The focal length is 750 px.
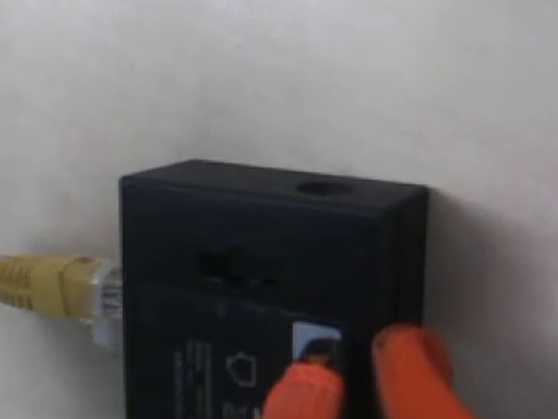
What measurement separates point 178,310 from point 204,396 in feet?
0.051

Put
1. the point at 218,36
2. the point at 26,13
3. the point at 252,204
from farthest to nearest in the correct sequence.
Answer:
the point at 26,13 > the point at 218,36 > the point at 252,204

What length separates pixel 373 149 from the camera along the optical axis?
0.442 feet

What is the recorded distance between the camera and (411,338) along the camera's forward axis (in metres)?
0.113

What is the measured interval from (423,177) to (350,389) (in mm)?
39

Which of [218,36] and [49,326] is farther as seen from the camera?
[49,326]

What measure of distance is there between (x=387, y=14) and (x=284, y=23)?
0.066ft

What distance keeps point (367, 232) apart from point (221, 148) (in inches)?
1.95

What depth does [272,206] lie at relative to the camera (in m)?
0.117

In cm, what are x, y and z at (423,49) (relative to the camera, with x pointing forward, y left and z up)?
(12.6, -2.5, 2.7)

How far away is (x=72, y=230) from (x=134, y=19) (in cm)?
5.0

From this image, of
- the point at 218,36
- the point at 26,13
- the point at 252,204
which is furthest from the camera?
the point at 26,13

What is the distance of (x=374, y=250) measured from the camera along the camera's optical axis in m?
0.111

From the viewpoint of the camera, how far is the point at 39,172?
17.7 cm

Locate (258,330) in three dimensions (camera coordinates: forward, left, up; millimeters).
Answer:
(124, 3, -20)

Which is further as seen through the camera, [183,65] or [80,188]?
[80,188]

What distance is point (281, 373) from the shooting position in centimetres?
12.4

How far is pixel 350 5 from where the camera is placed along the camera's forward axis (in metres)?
0.131

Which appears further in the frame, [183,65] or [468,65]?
[183,65]

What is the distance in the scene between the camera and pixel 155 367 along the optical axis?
13.7 cm

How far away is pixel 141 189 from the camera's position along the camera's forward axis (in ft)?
0.427

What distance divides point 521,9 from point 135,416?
98mm

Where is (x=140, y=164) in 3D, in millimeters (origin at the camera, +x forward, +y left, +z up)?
(162, 29, 9)
